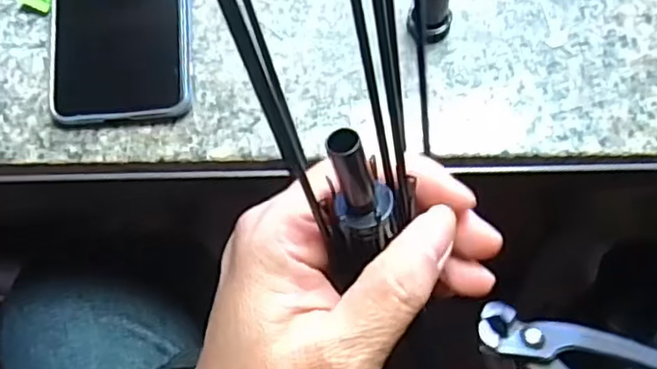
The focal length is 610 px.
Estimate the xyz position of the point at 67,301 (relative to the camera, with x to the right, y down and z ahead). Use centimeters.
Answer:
(-18.2, 8.1, 44.5)

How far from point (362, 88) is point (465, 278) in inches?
5.81

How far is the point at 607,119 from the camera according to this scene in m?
0.320

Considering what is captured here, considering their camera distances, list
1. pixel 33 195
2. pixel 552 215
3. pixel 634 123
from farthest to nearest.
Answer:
pixel 552 215
pixel 33 195
pixel 634 123

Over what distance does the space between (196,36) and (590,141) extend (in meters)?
0.224

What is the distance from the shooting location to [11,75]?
13.56 inches

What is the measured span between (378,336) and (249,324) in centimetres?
3.9

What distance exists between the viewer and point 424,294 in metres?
0.185

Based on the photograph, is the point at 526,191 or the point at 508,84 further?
the point at 526,191

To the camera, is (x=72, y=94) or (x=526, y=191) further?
(x=526, y=191)

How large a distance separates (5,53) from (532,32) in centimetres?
30.1

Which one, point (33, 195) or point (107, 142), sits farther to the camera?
point (33, 195)

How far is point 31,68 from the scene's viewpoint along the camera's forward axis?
346mm

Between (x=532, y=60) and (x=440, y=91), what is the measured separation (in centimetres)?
5.5

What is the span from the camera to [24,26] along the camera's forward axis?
355mm

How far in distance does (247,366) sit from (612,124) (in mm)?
235

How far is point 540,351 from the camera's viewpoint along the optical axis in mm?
290

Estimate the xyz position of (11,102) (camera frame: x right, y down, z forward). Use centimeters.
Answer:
(-17.4, -4.6, 33.9)

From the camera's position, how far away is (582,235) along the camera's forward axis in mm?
805

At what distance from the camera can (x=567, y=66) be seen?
33.1 centimetres

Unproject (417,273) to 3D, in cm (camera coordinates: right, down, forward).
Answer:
(2.7, 2.6, 18.5)

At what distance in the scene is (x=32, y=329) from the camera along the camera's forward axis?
1.437 ft

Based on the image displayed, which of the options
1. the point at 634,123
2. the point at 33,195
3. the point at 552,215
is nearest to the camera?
the point at 634,123
